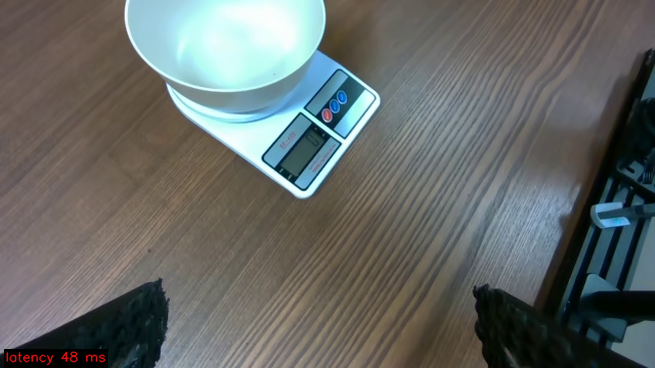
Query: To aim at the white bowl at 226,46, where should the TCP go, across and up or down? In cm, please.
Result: left 10.5, up 5.0
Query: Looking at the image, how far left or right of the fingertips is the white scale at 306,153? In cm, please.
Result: left 2.2
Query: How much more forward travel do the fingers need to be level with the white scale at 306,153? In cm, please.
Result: 24.8
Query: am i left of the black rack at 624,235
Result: Yes.
